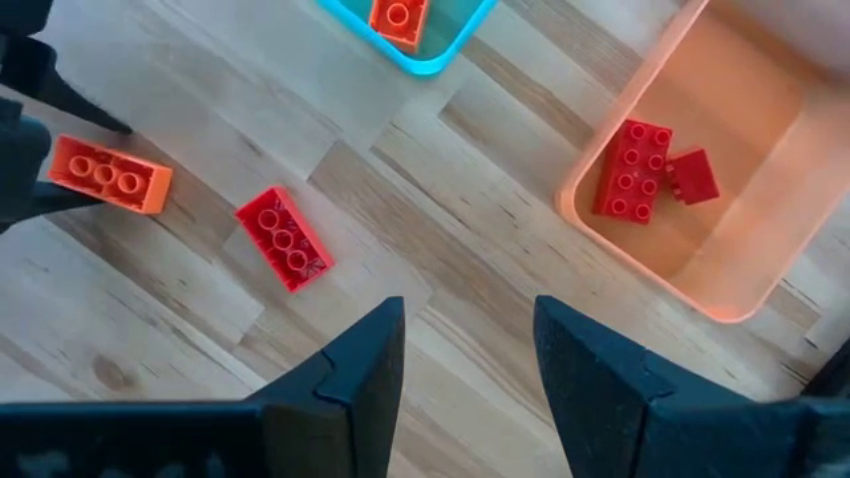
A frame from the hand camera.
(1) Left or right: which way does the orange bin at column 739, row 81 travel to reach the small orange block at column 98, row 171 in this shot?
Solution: left
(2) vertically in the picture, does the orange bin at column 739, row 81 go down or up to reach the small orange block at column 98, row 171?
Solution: down
